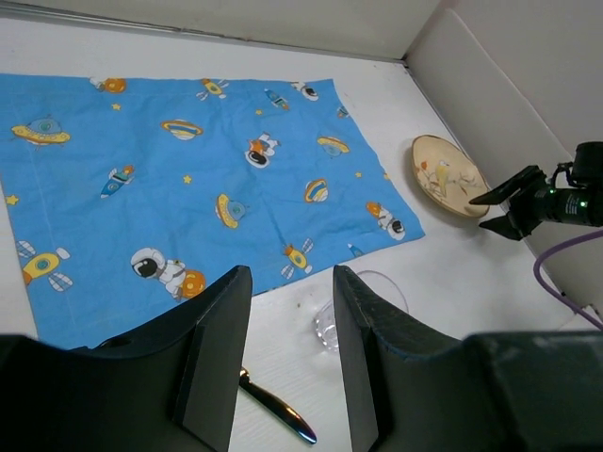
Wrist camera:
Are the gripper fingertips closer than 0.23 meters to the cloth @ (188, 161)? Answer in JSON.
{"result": false}

